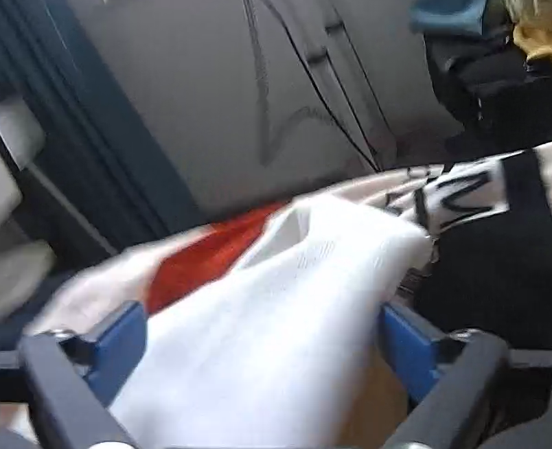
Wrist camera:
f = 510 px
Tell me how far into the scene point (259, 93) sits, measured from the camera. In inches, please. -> about 59.1 inches
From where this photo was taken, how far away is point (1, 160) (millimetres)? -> about 1162 millimetres
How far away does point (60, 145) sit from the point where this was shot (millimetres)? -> about 1572 millimetres
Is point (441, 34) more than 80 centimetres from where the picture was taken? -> yes
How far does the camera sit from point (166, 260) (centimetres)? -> about 36.4 centimetres
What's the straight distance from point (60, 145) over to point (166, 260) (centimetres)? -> about 139.3 centimetres
